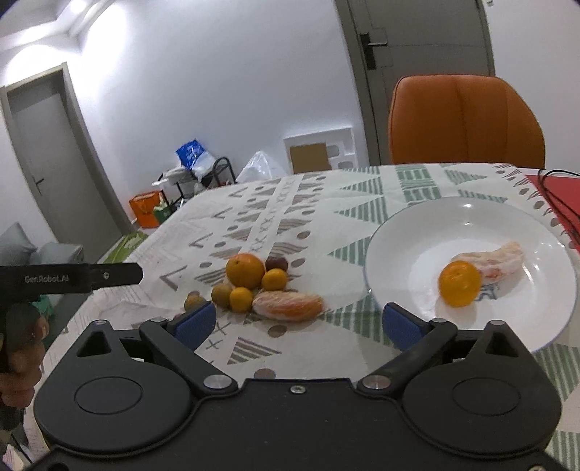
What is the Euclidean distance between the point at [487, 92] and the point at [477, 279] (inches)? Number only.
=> 27
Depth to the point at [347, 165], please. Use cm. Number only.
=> 170
